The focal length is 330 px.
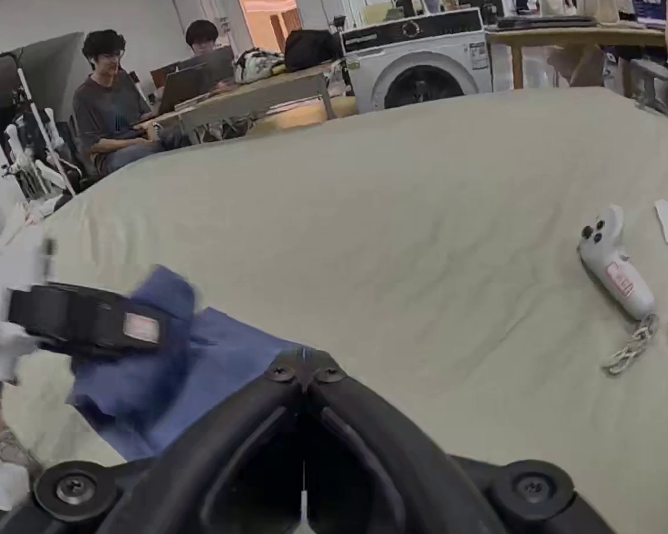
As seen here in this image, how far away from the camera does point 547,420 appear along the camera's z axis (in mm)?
206

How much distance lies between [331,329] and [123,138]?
6.006 feet

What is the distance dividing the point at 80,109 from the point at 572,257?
211.1cm

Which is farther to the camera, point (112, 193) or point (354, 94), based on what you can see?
point (354, 94)

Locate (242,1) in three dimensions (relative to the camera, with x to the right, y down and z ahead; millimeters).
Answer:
(-1658, -4988, 4700)

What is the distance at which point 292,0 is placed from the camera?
4.697 metres

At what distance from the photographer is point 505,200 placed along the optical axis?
428 mm

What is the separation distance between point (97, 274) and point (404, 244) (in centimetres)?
54.2

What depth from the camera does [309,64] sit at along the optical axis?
115.3 cm

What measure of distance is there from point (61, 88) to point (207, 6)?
310.2 centimetres

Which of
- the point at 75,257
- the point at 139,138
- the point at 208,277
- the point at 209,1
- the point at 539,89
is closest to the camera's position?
the point at 208,277

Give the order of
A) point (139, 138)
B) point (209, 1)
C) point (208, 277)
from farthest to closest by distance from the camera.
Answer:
point (209, 1)
point (139, 138)
point (208, 277)

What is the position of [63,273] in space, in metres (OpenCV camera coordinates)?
(-0.568, 0.039, 0.549)

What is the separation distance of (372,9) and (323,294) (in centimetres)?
769.1

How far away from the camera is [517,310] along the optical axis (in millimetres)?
291

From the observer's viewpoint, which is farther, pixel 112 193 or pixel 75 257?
pixel 112 193

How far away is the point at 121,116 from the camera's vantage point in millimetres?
1467

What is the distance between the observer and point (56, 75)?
137.61 inches

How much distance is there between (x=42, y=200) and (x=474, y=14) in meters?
4.140

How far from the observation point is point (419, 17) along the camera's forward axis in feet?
3.298

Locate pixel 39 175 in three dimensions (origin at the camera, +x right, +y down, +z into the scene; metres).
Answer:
(-3.094, -0.823, 2.456)

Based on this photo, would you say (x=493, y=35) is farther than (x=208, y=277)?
Yes

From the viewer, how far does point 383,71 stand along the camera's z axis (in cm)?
117.3
